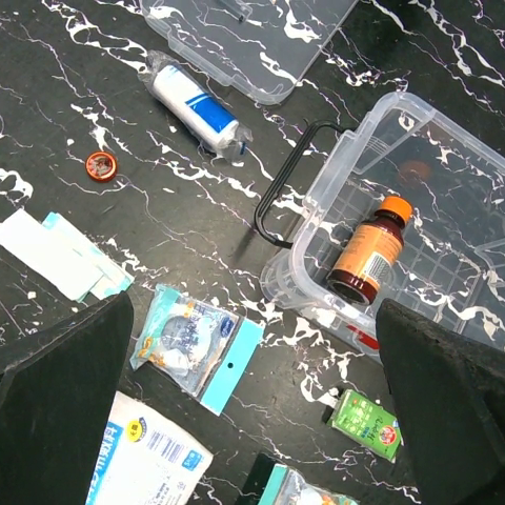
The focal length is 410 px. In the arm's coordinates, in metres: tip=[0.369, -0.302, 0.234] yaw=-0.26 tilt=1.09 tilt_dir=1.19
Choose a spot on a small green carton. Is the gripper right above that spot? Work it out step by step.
Small green carton: at (359, 418)
Spot straight below the gripper: (202, 326)
Gap right in the image ≈ 0.134 m
Gap up in the image ≈ -0.074 m
Image right, in the arm's axes = (cos(yaw), sin(yaw)) = (cos(-0.26), sin(-0.26)) = (0.966, -0.257)
Image up, in the arm's axes = (-sin(yaw), cos(yaw)) = (0.257, 0.966)
Move = gap right × image right + gap up × image up = 0.134 × (0.966, -0.257) + (-0.074) × (0.257, 0.966) = (0.110, -0.106) m
Goal = tip + move = (0.369, -0.302) + (0.110, -0.106) = (0.479, -0.408) m
Distance to move = √(0.110² + (-0.106)²) = 0.153 m
Lined up (within 0.02 m)? 0.153 ≥ 0.02, so no
